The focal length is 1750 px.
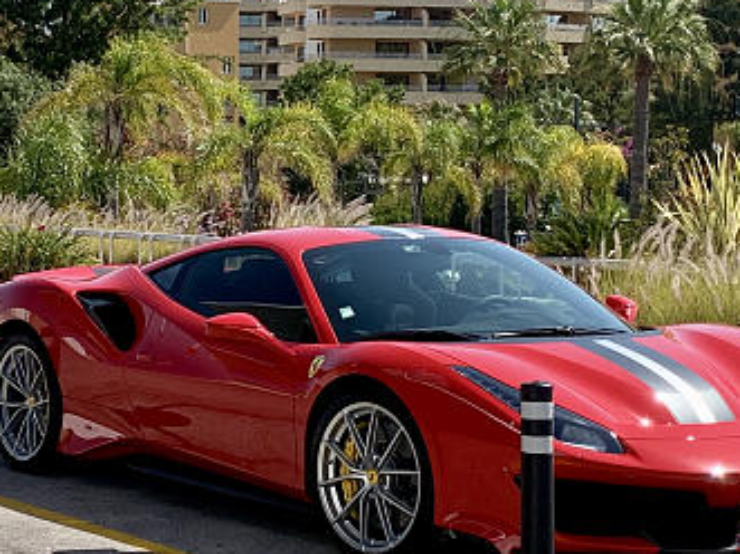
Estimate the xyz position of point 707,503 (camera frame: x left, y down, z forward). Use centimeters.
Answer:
(-122, 83, 648)

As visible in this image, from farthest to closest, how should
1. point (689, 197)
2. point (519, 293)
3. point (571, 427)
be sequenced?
point (689, 197)
point (519, 293)
point (571, 427)

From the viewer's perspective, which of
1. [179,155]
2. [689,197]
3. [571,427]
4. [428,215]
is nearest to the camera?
[571,427]

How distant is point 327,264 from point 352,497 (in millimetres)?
1223

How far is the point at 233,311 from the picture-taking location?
26.4 ft

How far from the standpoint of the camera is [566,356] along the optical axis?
23.2 feet

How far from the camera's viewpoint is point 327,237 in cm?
809

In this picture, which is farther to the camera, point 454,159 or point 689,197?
point 454,159

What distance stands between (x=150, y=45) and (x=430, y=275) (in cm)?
2450

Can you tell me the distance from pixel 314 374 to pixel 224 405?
2.13ft

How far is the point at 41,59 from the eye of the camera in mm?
71479

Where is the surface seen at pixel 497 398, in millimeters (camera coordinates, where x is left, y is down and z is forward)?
(-474, 455, 6592)

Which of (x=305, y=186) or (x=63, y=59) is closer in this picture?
(x=305, y=186)

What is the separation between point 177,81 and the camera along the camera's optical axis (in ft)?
103

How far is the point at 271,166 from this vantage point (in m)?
30.8

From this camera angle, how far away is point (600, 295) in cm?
1279

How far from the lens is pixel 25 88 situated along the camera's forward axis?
59373mm

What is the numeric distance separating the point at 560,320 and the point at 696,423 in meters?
1.20

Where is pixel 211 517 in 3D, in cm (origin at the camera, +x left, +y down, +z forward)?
(74, 112, 810)

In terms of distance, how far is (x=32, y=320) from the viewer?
357 inches

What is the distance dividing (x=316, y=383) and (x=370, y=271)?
0.79 m

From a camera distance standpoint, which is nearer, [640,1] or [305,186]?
[305,186]

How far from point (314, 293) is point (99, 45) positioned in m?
65.8
